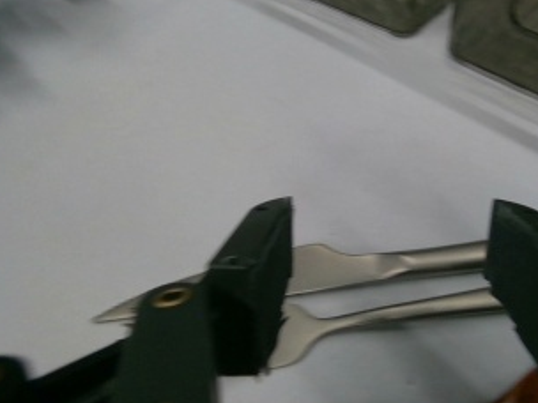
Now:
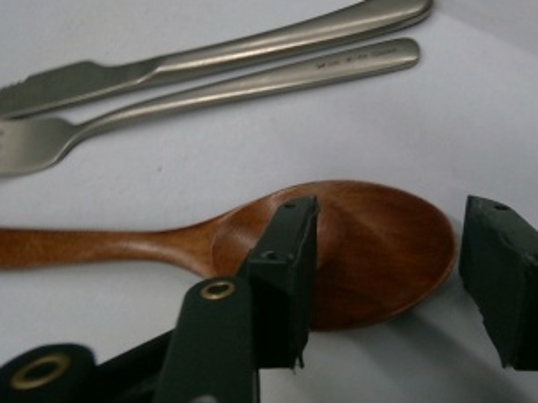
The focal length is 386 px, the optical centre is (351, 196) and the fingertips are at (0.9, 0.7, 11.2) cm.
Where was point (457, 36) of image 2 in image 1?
out of view
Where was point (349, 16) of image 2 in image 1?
out of view
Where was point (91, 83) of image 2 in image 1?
[331, 271]
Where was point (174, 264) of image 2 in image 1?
out of view
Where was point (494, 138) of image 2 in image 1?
out of view
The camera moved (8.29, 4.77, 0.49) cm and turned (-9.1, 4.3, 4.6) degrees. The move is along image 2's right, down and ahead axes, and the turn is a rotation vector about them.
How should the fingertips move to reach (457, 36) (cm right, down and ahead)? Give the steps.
In image 1: out of view, so can't triangulate
Estimated depth ≈ 14.0 cm
Right of the camera = (x - centre x) × depth / focal length = (457 - 351) × 14.0 / 386 = 3.8 cm
Down from the camera = (y - centre y) × depth / focal length = (36 - 196) × 14.0 / 386 = -5.8 cm
From the fingertips = (right, down, depth) - fingertips = (3.8, -5.8, 14.0) - (0.9, 0.7, 11.2) = (2.9, -6.5, 2.8) cm
Between the fingers? no
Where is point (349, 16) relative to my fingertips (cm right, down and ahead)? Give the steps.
In image 1: out of view, so can't triangulate
Estimated depth ≈ 14.6 cm
Right of the camera = (x - centre x) × depth / focal length = (349 - 351) × 14.6 / 386 = -0.1 cm
Down from the camera = (y - centre y) × depth / focal length = (16 - 196) × 14.6 / 386 = -6.8 cm
From the fingertips = (right, down, depth) - fingertips = (-0.1, -6.8, 14.6) - (0.9, 0.7, 11.2) = (-1.0, -7.5, 3.4) cm
Between the fingers? no
